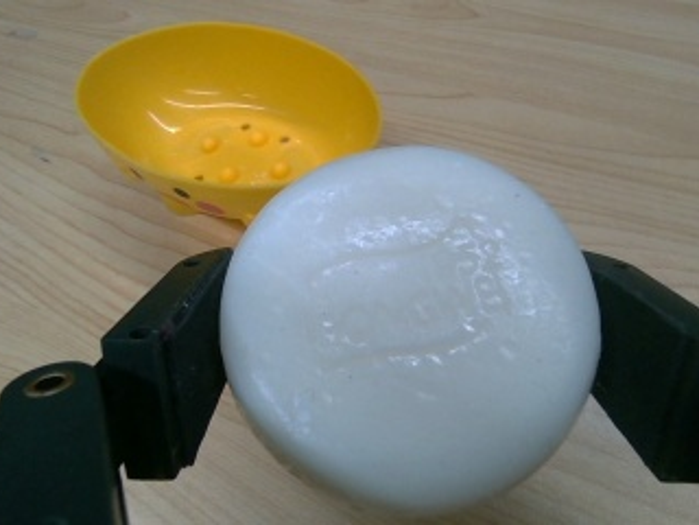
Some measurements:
Which side edge, right or left, could the shallow yellow plastic dish at pixel x=223, y=106 reach only after the longer sideways trip? right
Would panning the wrist camera slightly right bring the shallow yellow plastic dish at pixel x=223, y=106 nearer the image centre? no
